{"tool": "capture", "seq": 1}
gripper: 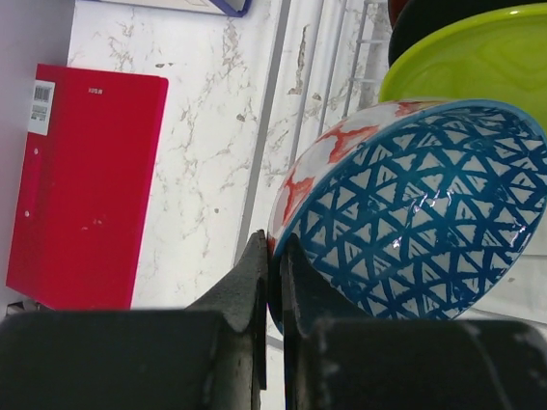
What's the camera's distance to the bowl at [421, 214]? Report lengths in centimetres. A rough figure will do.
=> The depth is 18 cm.
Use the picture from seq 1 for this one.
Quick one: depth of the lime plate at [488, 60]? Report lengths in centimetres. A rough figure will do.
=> Around 16 cm.
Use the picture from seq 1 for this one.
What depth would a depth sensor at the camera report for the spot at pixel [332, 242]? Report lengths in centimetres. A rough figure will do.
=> 18 cm or so.
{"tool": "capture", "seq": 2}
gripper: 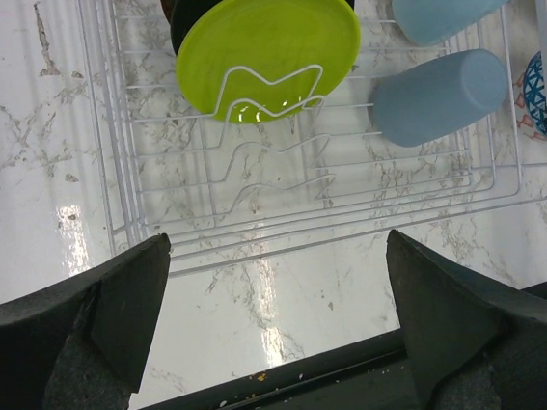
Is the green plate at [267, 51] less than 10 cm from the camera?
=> No.
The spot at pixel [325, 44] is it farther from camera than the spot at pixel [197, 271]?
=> No.
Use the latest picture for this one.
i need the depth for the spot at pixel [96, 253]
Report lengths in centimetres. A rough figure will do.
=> Around 34 cm.
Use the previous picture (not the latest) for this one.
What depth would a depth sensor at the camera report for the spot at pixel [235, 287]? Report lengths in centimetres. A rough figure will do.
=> 9 cm, roughly.
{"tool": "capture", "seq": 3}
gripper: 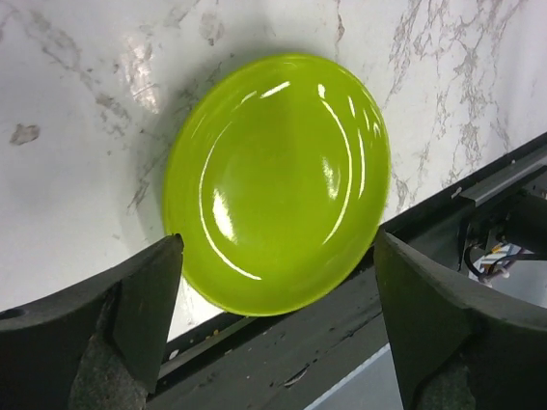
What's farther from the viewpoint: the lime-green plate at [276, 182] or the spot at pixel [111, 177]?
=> Looks like the lime-green plate at [276, 182].
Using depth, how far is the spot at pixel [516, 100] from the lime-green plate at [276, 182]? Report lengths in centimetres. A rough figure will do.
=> They're about 31 cm apart.
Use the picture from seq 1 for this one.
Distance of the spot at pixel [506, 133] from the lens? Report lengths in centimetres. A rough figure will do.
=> About 15 cm from the camera.
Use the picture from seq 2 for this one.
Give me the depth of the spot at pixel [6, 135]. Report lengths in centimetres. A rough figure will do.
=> It's about 31 cm away.
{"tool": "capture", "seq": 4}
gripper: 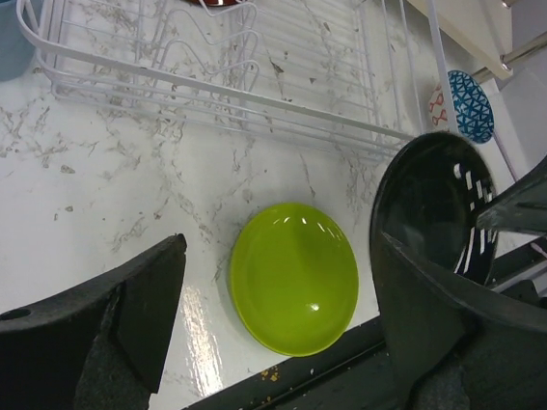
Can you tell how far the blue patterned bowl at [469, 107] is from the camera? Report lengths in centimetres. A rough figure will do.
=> Its depth is about 58 cm.
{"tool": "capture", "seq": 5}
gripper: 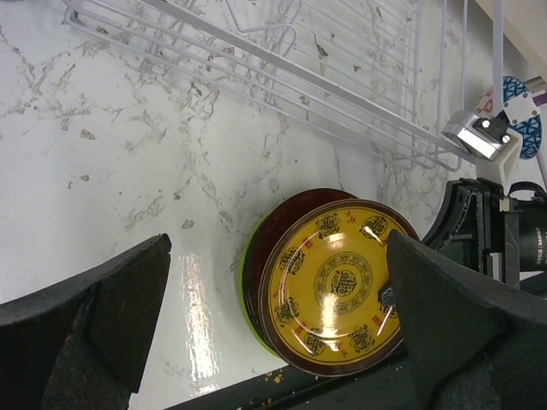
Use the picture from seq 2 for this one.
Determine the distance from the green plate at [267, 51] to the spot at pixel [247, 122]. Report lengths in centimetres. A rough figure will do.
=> Around 9 cm, point to point.
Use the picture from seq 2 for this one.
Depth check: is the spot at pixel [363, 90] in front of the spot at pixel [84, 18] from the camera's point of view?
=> No.
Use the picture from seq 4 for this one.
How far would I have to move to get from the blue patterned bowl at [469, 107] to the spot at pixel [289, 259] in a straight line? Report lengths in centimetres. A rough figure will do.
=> Best guess: 41 cm.
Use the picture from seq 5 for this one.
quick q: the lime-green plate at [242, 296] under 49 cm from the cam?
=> Yes.
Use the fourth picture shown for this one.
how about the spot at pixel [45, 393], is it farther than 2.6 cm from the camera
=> Yes.
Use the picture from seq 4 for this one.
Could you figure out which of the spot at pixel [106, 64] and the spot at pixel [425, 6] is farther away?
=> The spot at pixel [425, 6] is the more distant one.
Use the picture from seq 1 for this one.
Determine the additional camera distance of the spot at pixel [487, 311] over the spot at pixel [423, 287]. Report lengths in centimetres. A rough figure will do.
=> About 8 cm.
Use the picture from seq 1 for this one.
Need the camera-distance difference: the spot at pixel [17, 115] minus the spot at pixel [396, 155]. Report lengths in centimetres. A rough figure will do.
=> Roughly 34 cm farther from the camera.
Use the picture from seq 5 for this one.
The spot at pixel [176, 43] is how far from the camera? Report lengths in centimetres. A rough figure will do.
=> Depth: 34 cm.
